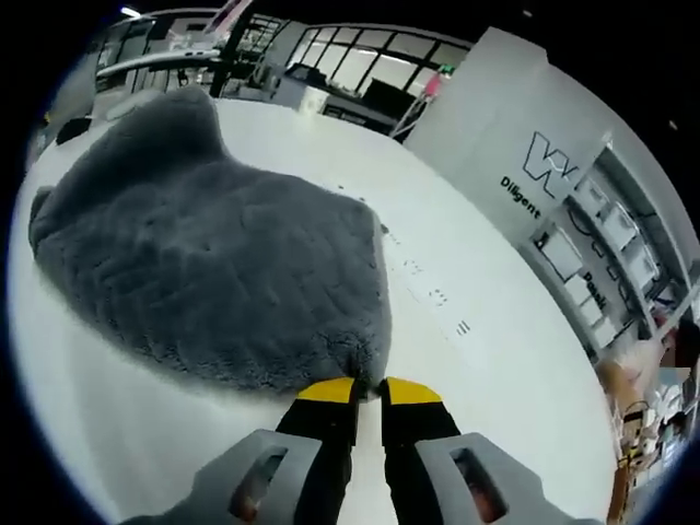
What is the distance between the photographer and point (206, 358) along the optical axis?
86mm

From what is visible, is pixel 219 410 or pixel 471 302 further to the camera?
pixel 471 302

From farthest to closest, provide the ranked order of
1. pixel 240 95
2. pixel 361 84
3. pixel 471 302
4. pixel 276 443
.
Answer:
pixel 361 84 → pixel 240 95 → pixel 471 302 → pixel 276 443

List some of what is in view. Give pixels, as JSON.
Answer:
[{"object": "table", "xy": [470, 219]}, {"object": "towel", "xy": [208, 263]}]

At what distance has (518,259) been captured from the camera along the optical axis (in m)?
0.59

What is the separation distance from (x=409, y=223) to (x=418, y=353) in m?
0.21

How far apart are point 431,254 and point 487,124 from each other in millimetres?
2425

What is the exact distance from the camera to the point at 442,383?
0.17 metres

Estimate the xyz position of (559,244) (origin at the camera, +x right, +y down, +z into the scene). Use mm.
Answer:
(1608, -219, 1359)

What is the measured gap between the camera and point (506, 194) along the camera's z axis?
1.84 metres

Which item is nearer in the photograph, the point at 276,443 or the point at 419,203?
the point at 276,443

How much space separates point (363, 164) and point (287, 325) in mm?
399

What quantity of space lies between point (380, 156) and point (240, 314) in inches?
21.75

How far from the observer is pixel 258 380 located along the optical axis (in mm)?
96

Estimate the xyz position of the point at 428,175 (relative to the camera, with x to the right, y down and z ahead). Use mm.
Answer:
(210, -300, 661)

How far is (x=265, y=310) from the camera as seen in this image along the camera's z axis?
0.11 meters

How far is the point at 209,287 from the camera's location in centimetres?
10.2

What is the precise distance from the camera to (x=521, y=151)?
5.335 ft
